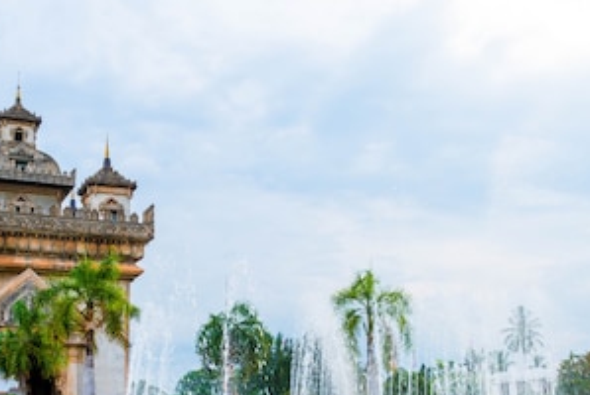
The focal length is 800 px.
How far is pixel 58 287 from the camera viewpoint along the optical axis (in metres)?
32.2

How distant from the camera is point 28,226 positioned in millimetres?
46073

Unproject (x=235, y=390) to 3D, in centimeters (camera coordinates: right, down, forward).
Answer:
(-532, 1733, 7025)

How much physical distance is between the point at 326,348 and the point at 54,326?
1098 centimetres

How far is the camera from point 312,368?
121 ft

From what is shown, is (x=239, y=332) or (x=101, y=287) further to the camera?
(x=239, y=332)

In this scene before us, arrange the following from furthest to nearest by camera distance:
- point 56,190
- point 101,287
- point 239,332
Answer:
point 239,332, point 56,190, point 101,287

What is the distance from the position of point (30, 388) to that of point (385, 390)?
2277 centimetres

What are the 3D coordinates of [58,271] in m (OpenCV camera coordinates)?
(-14.10, 4.41, 46.40)

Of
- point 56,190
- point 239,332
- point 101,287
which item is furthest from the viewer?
point 239,332

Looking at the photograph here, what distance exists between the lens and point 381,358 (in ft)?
105

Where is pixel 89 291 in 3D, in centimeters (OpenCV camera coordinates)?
(-827, 378, 3142)

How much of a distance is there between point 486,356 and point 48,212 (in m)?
32.4

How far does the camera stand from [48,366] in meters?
35.0

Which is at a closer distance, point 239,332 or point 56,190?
point 56,190

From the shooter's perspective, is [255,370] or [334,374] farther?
[255,370]

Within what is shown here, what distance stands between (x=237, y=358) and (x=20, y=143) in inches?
1074

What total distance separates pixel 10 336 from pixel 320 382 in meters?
15.4

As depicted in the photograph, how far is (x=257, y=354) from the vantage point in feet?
229

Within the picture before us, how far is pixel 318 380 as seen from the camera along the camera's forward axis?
39525 mm

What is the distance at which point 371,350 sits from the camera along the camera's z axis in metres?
30.3

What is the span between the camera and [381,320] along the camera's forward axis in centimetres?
3044

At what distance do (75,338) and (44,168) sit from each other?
1387 cm
